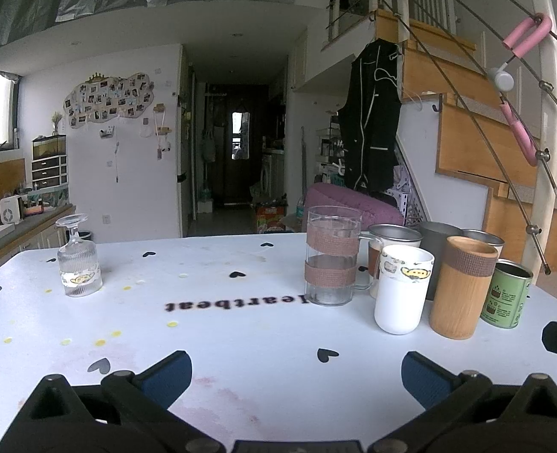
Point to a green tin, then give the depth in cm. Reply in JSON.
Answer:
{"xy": [506, 295], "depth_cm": 33.6}

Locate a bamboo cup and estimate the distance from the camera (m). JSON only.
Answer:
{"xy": [462, 286], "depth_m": 0.312}

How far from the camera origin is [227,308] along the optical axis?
0.40 m

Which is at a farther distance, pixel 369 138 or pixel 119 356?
pixel 369 138

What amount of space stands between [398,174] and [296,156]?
181.6 cm

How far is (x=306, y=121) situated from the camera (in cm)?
263.6

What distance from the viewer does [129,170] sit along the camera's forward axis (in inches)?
102.33

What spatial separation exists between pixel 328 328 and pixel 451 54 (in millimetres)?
1142

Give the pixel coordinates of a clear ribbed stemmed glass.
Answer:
(79, 263)

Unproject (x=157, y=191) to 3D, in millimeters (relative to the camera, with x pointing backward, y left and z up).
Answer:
(-2692, 1075, 333)

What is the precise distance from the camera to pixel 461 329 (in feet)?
1.05

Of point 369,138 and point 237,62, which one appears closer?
point 369,138

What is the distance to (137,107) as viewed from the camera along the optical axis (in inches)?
97.70

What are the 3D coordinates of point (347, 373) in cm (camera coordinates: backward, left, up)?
(-28.1, -6.7, -14.1)

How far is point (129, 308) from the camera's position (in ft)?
1.29

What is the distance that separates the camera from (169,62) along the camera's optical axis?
2.44 meters

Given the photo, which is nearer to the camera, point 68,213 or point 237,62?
point 68,213

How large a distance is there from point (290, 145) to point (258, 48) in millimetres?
1019

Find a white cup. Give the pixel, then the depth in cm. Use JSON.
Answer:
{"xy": [402, 295], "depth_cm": 32.2}

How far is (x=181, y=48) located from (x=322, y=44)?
1.36 m

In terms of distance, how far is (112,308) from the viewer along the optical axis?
1.275 ft

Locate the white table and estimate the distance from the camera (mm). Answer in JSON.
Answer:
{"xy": [233, 344], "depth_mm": 325}
